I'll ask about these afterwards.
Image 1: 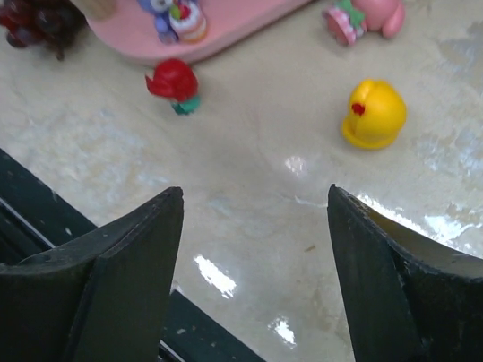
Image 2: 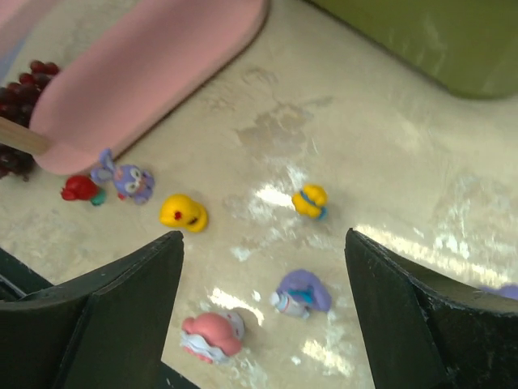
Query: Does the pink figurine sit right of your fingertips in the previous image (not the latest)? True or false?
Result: True.
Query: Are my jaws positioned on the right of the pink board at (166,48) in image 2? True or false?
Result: True.
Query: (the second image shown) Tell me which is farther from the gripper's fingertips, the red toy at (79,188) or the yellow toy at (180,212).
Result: The red toy.
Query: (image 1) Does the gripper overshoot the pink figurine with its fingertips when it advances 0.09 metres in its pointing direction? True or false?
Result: False.
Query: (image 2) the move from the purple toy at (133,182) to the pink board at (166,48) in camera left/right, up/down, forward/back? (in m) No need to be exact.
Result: 0.02 metres right, then 0.18 metres up, then 0.05 metres forward.
